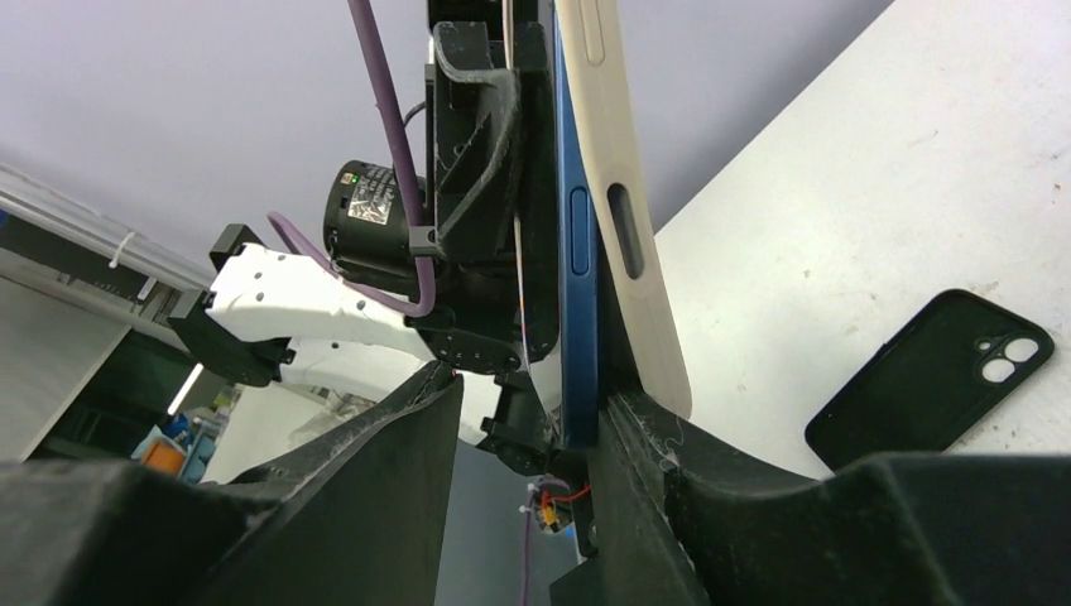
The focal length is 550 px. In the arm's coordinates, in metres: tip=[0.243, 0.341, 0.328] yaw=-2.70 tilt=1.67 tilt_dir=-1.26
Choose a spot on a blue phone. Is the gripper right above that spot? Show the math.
Blue phone: pixel (577, 236)
Going straight down, the gripper lands: below the picture
Gap right in the picture ≈ 0.046 m
Gap up in the picture ≈ -0.010 m (measured in the arm's xy plane; from this camera angle, the point appears above the landing spot)
Picture right, in the arm's axes = (cos(yaw), sin(yaw)) = (cos(-2.70), sin(-2.70)) = (-0.904, -0.427)
Picture up, in the arm's axes = (-sin(yaw), cos(yaw)) = (0.427, -0.904)
Move = gap right × picture right + gap up × picture up = 0.046 × (-0.904, -0.427) + (-0.010) × (0.427, -0.904) = (-0.046, -0.011) m
Goal = tip + move = (0.243, 0.341) + (-0.046, -0.011) = (0.197, 0.330) m
Distance to move = √((-0.046)² + (-0.011)²) = 0.047 m
Lined up (within 0.02 m)? 0.047 ≥ 0.02, so no
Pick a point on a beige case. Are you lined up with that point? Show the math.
Beige case: pixel (589, 28)
Going straight down, the gripper lands: below the picture
Gap right in the picture ≈ 0.074 m
Gap up in the picture ≈ 0.007 m
Picture right, in the arm's axes = (cos(yaw), sin(yaw)) = (cos(-2.70), sin(-2.70)) = (-0.904, -0.427)
Picture up, in the arm's axes = (-sin(yaw), cos(yaw)) = (0.427, -0.904)
Move = gap right × picture right + gap up × picture up = 0.074 × (-0.904, -0.427) + 0.007 × (0.427, -0.904) = (-0.064, -0.038) m
Goal = tip + move = (0.243, 0.341) + (-0.064, -0.038) = (0.179, 0.303) m
Distance to move = √((-0.064)² + (-0.038)²) = 0.074 m
Lined up (within 0.02 m)? 0.074 ≥ 0.02, so no
